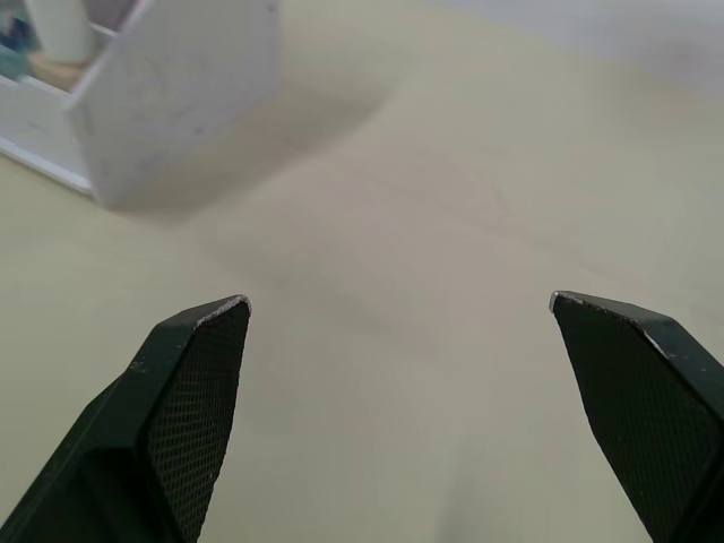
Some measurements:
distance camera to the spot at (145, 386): 6.1 cm
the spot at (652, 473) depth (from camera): 6.8 cm
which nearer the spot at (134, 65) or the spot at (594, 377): The spot at (594, 377)
